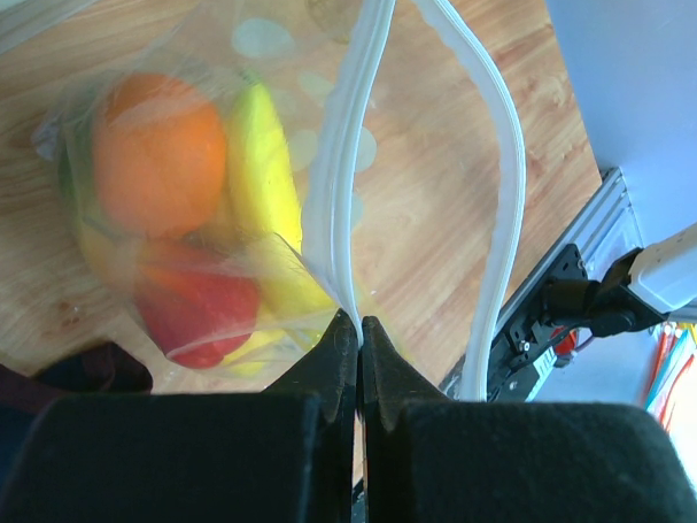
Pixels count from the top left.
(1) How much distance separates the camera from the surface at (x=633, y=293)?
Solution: 0.472 m
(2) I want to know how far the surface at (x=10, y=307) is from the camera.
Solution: 0.273 m
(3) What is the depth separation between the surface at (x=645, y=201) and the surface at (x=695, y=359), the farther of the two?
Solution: 0.133 m
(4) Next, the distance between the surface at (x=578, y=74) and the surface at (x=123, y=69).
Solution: 0.661 m
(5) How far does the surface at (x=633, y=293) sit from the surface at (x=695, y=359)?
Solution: 0.604 m
